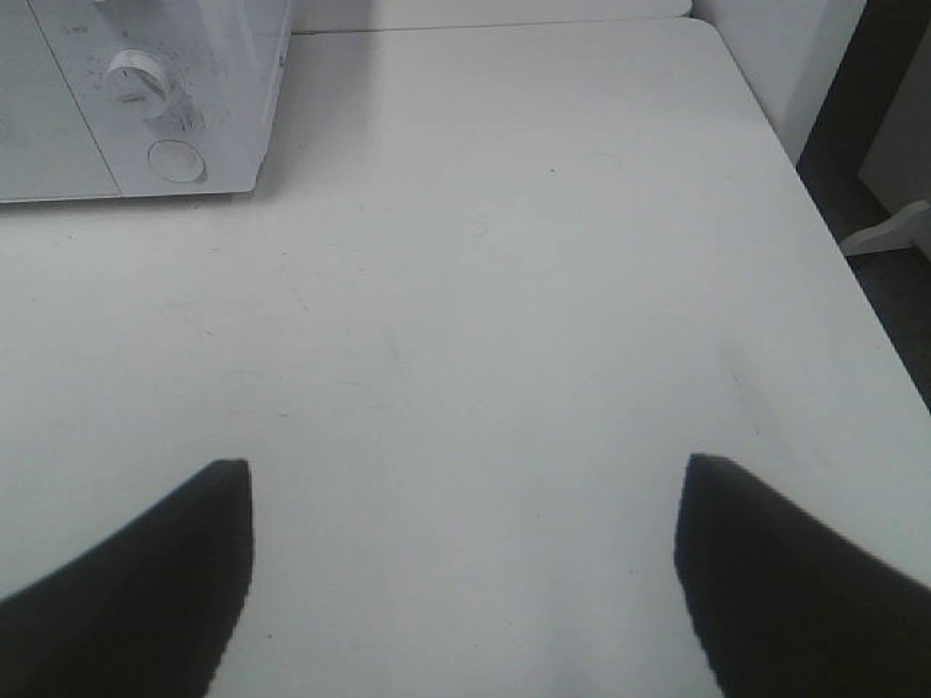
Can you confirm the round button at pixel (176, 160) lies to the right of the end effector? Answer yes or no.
No.
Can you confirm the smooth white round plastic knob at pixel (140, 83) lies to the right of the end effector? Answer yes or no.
No.
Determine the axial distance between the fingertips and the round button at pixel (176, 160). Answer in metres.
0.399 metres.
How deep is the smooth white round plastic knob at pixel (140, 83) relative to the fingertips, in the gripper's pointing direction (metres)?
0.351 metres.
